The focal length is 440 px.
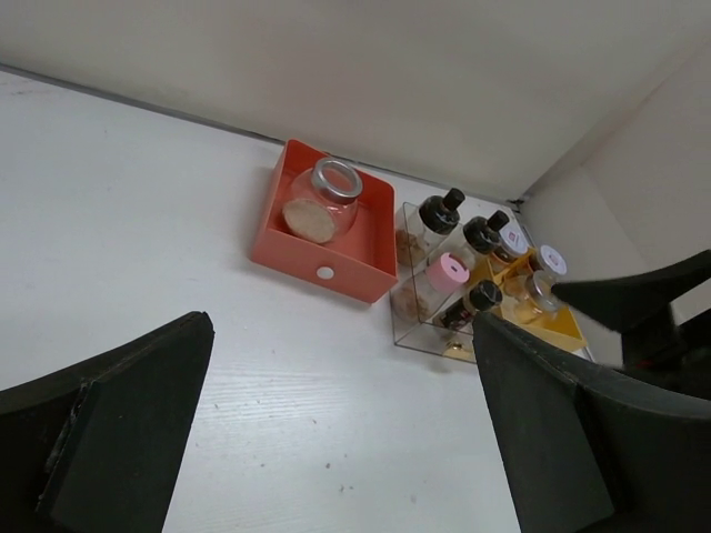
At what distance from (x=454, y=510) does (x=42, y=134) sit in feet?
2.108

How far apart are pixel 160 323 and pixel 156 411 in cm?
37.0

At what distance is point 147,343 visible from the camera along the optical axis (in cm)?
11.0

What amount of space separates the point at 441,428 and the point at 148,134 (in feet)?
1.785

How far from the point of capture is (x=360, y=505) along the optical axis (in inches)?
17.44

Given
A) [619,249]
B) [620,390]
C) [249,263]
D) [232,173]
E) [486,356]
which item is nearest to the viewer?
[620,390]

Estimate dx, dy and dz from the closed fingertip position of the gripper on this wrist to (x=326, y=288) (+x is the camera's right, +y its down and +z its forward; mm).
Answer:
(-38, 4, 433)

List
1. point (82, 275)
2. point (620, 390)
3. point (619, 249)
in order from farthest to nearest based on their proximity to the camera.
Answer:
1. point (619, 249)
2. point (82, 275)
3. point (620, 390)

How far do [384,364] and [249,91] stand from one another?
44.4cm

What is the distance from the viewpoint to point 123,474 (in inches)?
3.72

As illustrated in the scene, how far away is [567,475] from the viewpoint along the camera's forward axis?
8.4 centimetres

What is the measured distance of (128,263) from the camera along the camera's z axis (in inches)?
18.24

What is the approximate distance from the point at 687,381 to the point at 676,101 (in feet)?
2.447

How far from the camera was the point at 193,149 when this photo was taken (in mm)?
604

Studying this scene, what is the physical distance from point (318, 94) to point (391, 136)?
16.5 cm

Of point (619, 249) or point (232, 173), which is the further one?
point (619, 249)

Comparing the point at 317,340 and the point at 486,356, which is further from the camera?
the point at 317,340

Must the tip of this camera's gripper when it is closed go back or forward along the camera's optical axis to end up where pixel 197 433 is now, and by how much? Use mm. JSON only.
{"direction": "forward", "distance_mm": 255}

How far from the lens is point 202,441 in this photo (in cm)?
40.3

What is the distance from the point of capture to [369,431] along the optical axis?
496mm

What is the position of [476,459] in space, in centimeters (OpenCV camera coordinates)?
(14.9, 23.7, 54.9)

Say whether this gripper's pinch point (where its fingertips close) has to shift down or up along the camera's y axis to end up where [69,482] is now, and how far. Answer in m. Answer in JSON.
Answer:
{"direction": "down", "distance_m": 0.021}

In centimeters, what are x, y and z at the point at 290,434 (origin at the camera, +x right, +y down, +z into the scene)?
(-7.1, 16.8, 44.9)

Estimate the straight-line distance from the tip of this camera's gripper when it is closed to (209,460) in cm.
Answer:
32.2

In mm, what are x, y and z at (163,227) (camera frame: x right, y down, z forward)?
(-230, -54, 510)

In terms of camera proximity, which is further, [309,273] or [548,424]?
[309,273]

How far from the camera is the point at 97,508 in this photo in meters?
0.085
